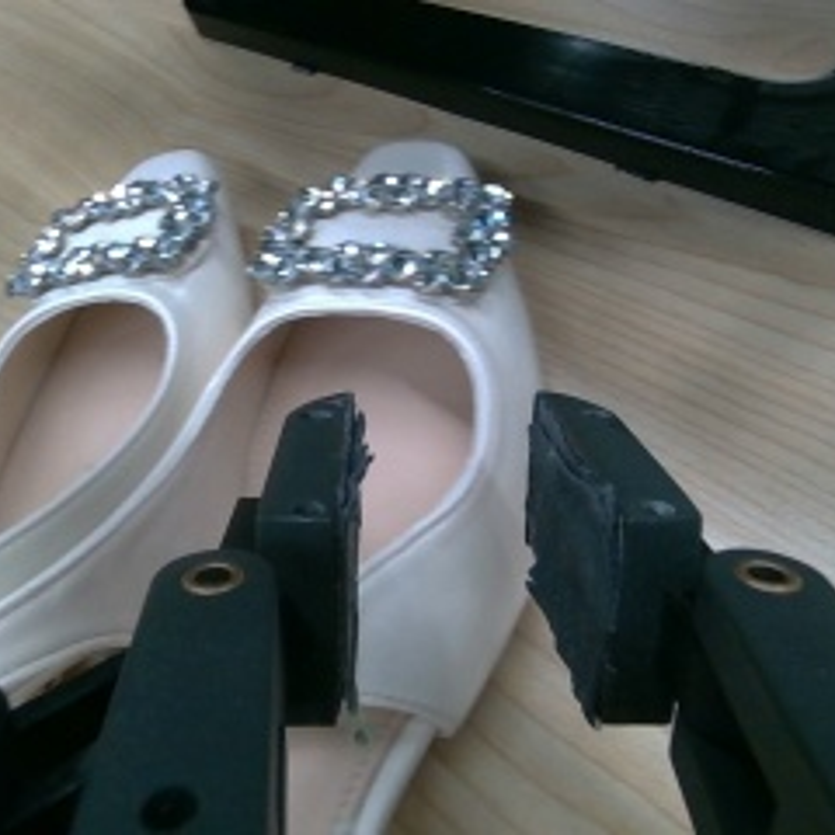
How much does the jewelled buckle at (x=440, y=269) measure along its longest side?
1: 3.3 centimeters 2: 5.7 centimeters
2
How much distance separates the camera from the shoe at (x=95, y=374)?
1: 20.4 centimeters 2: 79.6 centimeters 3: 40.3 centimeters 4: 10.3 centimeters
1
